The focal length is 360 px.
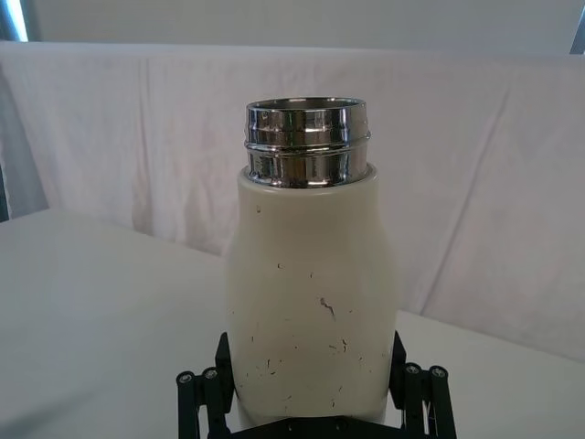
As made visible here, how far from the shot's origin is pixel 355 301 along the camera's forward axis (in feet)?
0.407

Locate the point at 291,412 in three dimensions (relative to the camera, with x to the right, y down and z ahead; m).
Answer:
(-0.002, 0.072, 0.136)

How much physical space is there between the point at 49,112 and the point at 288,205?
816 millimetres

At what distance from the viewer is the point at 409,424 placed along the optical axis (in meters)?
0.136

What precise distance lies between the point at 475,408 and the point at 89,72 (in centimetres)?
76.9

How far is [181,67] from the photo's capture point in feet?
1.855

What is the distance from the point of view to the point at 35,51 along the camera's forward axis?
2.250 ft

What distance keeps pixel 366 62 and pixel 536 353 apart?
39.4 centimetres

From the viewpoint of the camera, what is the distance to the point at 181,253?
57.7 cm

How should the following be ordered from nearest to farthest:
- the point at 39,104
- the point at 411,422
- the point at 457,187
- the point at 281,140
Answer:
the point at 281,140, the point at 411,422, the point at 457,187, the point at 39,104

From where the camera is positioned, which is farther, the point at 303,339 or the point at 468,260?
the point at 468,260

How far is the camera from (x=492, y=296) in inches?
18.20

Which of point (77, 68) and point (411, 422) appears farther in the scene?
point (77, 68)

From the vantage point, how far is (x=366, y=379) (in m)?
0.138

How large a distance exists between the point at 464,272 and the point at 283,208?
1.386 feet

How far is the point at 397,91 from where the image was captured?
1.433ft

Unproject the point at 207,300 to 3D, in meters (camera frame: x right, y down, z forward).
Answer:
(-0.113, 0.097, 0.462)

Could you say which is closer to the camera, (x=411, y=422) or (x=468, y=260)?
(x=411, y=422)

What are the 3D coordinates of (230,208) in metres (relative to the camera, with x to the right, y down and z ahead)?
(-0.110, -0.029, 0.611)

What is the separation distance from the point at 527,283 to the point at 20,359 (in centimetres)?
56.7

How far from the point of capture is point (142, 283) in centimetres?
48.8

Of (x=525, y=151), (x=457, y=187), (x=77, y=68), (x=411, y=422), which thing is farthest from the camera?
(x=77, y=68)

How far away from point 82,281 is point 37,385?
18.7 cm
